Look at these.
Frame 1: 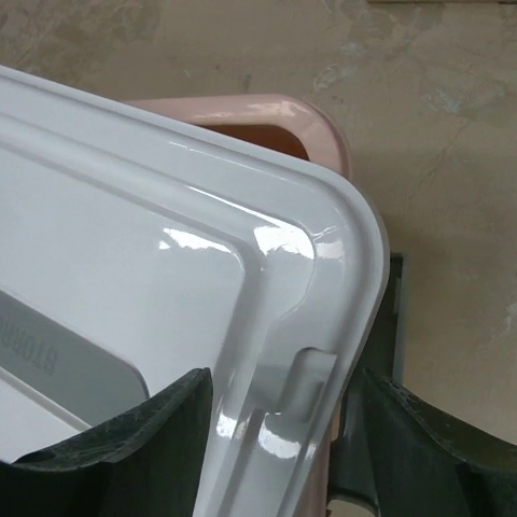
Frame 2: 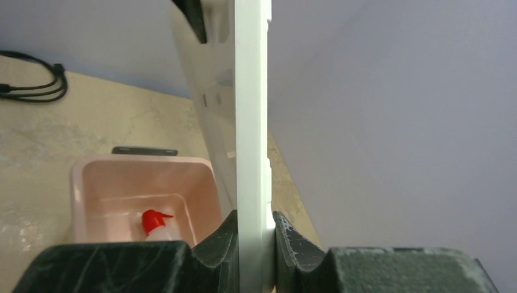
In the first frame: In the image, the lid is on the left.
